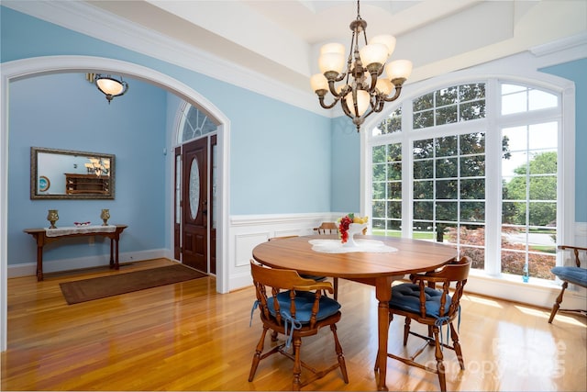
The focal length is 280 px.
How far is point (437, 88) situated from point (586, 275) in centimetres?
279

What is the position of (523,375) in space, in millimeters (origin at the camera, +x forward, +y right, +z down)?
(1888, 1572, 1230)

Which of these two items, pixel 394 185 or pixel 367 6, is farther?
pixel 394 185

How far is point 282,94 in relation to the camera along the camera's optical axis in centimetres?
432

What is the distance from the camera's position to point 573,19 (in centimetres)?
273

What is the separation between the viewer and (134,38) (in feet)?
9.16

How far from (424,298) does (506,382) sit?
2.72 feet

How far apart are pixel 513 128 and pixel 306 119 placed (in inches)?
113

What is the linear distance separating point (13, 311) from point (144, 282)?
1.38m

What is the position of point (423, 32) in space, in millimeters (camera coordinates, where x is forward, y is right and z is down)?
(3539, 1665, -2094)

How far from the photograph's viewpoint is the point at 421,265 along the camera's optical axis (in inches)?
68.8

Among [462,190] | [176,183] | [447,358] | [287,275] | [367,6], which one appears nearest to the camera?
[287,275]

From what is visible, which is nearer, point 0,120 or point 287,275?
point 287,275

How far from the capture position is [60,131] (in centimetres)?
466

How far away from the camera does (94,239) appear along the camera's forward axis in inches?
196

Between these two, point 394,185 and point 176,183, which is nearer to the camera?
point 394,185

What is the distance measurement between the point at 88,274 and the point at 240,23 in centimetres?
444

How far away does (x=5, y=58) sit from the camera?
2186 mm

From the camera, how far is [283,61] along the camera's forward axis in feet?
12.0

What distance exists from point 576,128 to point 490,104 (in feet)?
2.97

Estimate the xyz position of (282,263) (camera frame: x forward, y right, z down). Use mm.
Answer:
(1814, -75, 446)

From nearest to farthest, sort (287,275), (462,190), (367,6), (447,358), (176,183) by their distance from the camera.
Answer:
(287,275) → (447,358) → (367,6) → (462,190) → (176,183)

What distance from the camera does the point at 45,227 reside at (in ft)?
14.8
